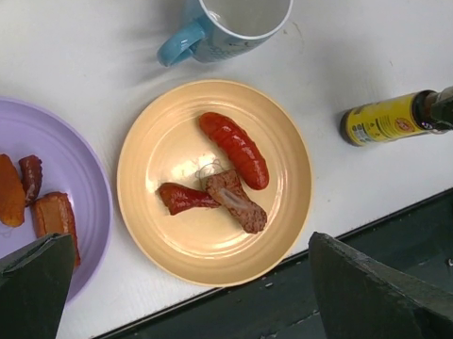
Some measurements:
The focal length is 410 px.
Operator: If the gripper's shell got scuffed by the blue mug, which side, right or left in the camera's view, would the scuff most likely be on?
A) right
B) left
Robot: A
Operator: Sweeping left in the camera image, does the gripper travel toward or away from the blue mug?
A) away from
B) toward
Robot: A
Operator: For a loop over y counting up from 0 in top-left-origin pixel coordinates, which is reached first, the red sausage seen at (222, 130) or the blue mug?
A) the blue mug
B) the red sausage
Robot: A
Operator: Printing this photo line by line beginning at the top, would the blue mug start printing earlier than the red sausage?
A) yes
B) no
Robot: A
